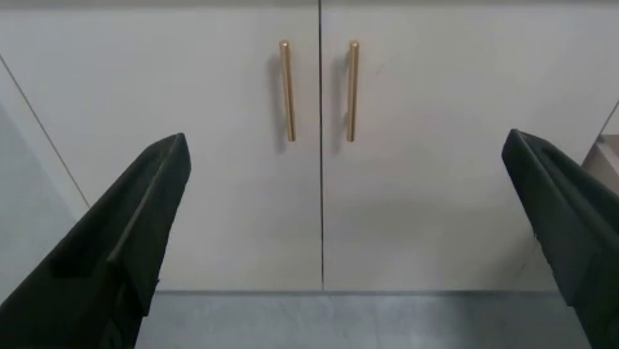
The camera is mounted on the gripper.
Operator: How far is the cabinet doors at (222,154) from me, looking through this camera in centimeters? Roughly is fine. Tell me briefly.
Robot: Maybe 65 cm.
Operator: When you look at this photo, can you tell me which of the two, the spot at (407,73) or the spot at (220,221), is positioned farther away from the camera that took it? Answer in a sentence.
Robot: The spot at (220,221) is the more distant one.
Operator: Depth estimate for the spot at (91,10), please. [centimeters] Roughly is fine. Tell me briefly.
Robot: Roughly 49 cm.
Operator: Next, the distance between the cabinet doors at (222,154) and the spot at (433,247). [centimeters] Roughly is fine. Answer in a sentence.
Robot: The distance is about 44 cm.
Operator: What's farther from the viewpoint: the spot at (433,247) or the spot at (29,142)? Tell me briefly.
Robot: Farther: the spot at (433,247)
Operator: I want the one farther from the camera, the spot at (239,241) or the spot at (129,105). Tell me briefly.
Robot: Farther: the spot at (239,241)
